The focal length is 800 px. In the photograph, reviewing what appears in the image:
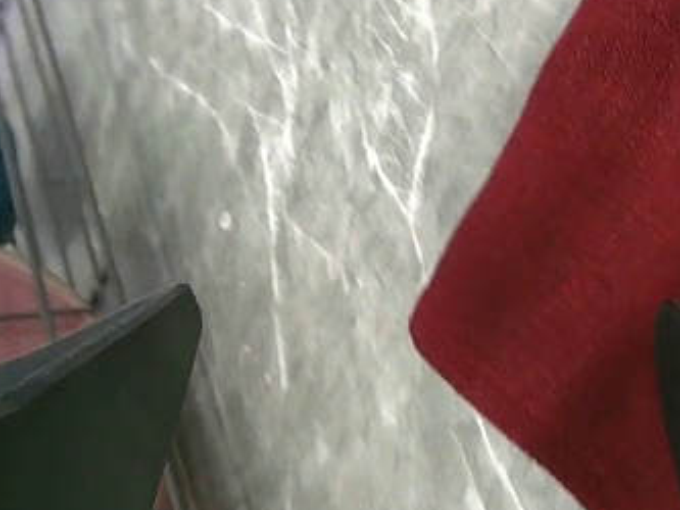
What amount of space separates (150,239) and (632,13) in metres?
0.248

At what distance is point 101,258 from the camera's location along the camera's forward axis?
1.259 feet

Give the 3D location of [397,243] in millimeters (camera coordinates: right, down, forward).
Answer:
(16, -3, 219)

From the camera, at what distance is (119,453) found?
12.4cm

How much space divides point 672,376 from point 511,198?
0.171ft

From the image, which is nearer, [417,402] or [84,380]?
[84,380]

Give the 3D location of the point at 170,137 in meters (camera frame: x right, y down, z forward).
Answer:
(-0.067, -0.047, 0.331)

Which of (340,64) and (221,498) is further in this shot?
(221,498)

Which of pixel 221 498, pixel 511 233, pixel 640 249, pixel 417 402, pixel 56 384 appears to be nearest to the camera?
pixel 56 384

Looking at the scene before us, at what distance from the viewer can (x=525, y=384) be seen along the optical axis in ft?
0.542

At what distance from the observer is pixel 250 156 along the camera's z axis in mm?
281

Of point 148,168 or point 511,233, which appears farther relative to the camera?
point 148,168

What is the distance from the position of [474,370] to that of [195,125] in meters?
0.178

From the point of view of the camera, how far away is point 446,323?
0.179 meters

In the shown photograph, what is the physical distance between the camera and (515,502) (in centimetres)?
18.7

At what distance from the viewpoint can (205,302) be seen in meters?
0.311

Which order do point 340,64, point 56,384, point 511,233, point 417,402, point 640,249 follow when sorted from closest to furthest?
point 56,384
point 640,249
point 511,233
point 417,402
point 340,64

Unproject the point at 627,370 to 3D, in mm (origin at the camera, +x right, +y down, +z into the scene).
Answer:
(55, 22, 149)

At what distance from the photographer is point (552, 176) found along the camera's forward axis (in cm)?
15.8

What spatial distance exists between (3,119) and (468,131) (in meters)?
0.265

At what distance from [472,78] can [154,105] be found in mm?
186

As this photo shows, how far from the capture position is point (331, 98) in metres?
0.241

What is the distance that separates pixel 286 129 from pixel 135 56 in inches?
5.02
